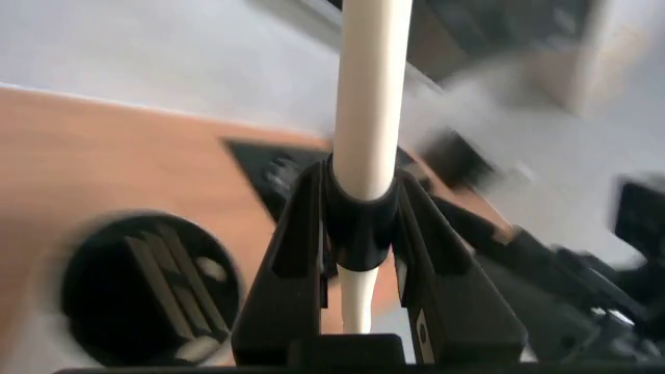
What is the depth value of the spot at [455, 27]? Answer in a sentence.
=> The scene depth at the spot at [455, 27] is 77.2 centimetres.
What distance is the spot at [204, 260] from the camera at? Answer in a sentence.
=> The depth of the spot at [204, 260] is 29.0 centimetres.
Based on this photo, what's the distance between the spot at [428, 151] and the spot at [204, 260]? Answer in a sentence.
=> Measured point to point, the spot at [428, 151] and the spot at [204, 260] are 140.8 centimetres apart.
Can you tell how far the spot at [126, 90] is from the camera? Answer in a sentence.
=> From where the picture was taken, the spot at [126, 90] is about 68.6 centimetres away.
does the spot at [603, 119] sit further than 80 centimetres away from the lens
=> Yes.
